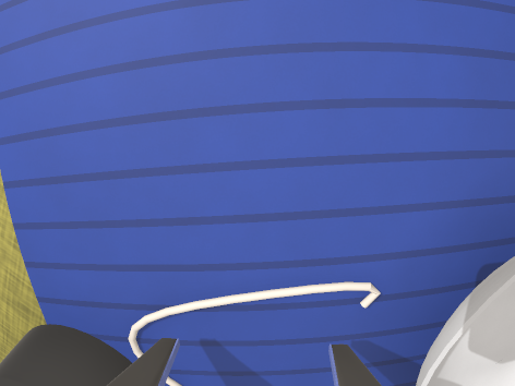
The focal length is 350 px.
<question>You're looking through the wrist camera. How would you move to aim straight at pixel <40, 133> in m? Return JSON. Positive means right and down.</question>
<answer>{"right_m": -0.096, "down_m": -0.089}</answer>
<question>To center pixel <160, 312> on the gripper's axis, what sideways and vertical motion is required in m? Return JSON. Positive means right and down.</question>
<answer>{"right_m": -0.044, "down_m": -0.004}</answer>
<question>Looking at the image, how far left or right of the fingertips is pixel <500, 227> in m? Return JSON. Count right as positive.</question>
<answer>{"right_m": 0.116}</answer>
